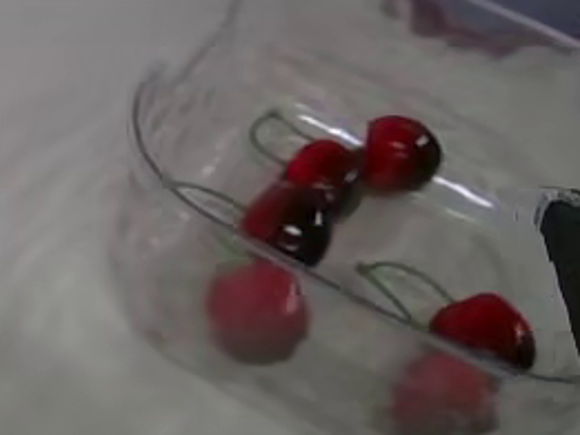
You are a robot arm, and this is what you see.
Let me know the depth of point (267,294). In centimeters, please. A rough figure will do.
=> approx. 26 centimeters
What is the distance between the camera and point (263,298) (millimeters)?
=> approx. 264 millimeters
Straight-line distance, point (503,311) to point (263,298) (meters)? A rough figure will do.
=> approx. 0.08 meters
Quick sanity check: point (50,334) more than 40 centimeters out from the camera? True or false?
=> false
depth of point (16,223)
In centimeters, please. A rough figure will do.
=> approx. 28 centimeters
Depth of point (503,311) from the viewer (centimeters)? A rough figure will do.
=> approx. 29 centimeters
